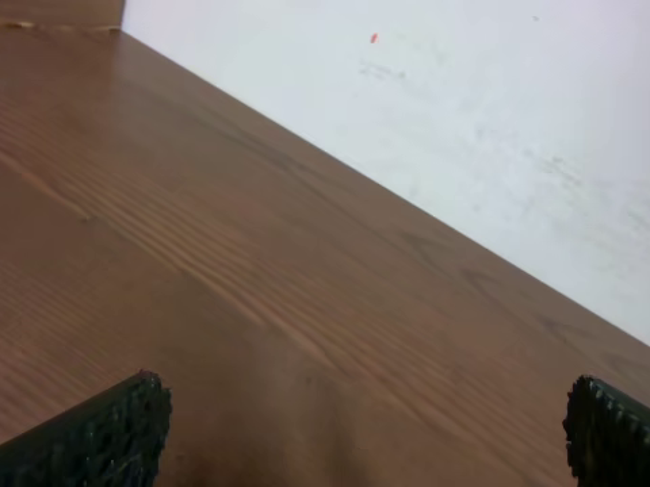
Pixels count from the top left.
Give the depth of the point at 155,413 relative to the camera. ~0.095 meters.
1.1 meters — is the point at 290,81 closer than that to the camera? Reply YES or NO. YES.
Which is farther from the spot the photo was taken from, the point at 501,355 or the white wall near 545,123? The white wall near 545,123.
